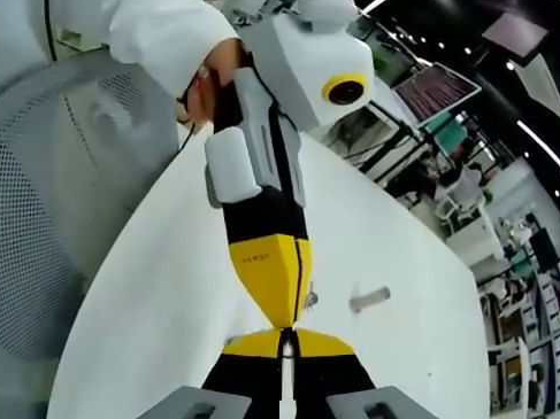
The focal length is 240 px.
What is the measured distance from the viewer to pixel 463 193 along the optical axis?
2.284 meters

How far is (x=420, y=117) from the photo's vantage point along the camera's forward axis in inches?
22.35

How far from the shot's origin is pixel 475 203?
266.1 centimetres

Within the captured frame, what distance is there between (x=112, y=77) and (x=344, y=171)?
0.514 m

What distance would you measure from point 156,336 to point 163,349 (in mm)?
14

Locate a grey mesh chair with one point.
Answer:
[8, 229]

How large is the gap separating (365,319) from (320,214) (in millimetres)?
198

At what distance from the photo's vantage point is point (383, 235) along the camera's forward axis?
1.685ft

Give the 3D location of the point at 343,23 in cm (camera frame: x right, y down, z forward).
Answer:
(3.5, -10.5, 10.4)

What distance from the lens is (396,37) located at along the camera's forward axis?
3608mm

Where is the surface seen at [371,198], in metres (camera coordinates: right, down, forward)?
(0.230, -0.030, 0.583)

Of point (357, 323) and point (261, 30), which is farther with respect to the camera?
point (357, 323)

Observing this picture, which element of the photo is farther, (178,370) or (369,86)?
(178,370)

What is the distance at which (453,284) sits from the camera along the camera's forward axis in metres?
0.628

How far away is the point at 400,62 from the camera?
3869 mm

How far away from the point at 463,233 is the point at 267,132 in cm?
370.7

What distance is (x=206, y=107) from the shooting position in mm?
144

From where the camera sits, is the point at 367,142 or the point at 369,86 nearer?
the point at 369,86
